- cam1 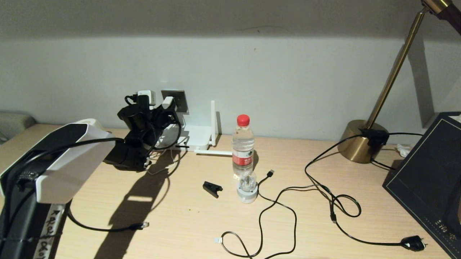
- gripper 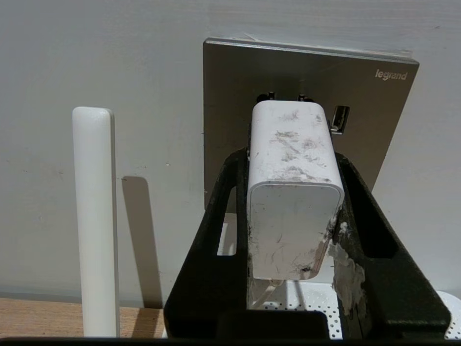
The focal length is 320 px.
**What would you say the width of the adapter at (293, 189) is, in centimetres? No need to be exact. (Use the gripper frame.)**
3cm

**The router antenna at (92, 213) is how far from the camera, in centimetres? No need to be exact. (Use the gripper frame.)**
12cm

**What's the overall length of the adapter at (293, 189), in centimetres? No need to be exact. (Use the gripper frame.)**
7cm

